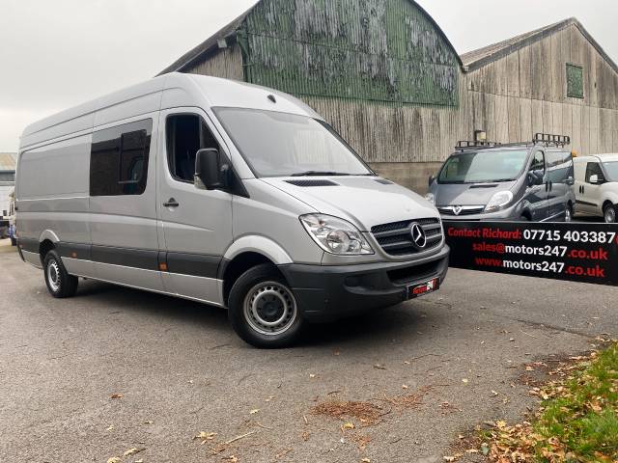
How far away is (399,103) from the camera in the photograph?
58.7 ft

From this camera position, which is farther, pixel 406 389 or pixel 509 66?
pixel 509 66

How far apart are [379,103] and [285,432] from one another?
15.0 metres

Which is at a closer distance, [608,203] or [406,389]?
[406,389]

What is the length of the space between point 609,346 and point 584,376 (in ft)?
3.14

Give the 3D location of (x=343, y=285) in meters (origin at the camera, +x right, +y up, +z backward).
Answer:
(0.28, -0.44, -4.52)

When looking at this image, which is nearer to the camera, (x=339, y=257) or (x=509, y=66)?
(x=339, y=257)

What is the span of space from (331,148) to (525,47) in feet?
64.2

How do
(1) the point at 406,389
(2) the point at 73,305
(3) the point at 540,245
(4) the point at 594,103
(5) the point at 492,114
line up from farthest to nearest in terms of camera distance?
(4) the point at 594,103 > (5) the point at 492,114 > (2) the point at 73,305 > (3) the point at 540,245 > (1) the point at 406,389

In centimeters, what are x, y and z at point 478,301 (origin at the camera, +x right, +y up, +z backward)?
(205, -85, -670)

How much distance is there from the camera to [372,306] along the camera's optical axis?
15.2ft

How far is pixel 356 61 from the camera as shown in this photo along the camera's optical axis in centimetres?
1647

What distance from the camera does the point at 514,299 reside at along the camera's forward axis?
6695mm

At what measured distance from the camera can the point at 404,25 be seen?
17688 mm

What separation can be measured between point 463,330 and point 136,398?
3114 millimetres

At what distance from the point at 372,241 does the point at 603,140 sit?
85.3ft

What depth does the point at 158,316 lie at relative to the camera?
22.0 feet

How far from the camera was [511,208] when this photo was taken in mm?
8766

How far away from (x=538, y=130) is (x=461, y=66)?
5602 millimetres

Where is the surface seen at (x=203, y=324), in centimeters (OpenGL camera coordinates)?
(-118, -104, -618)

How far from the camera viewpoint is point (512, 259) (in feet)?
18.7

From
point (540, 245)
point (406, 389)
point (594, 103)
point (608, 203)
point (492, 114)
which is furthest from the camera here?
point (594, 103)

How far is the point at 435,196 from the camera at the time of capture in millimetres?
9617
